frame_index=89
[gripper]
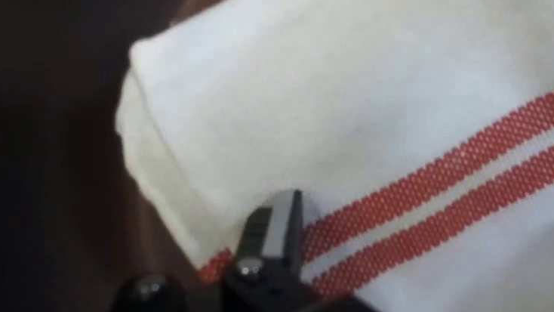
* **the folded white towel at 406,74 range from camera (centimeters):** 15.1
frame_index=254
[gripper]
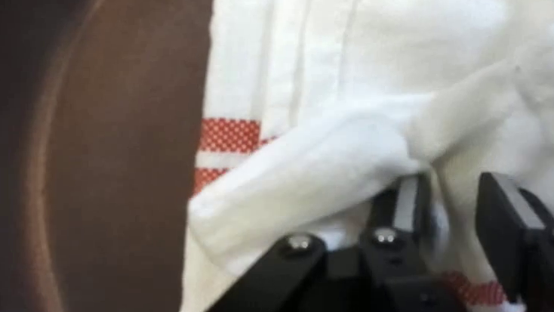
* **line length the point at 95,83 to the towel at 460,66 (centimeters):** 12.0
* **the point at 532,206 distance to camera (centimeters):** 13.2
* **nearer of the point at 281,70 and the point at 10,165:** point at 281,70
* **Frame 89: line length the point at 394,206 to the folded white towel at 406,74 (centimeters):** 3.8
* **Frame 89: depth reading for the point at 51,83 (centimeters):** 16.8
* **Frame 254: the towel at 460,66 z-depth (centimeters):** 15.2
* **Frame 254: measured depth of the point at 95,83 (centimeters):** 19.5
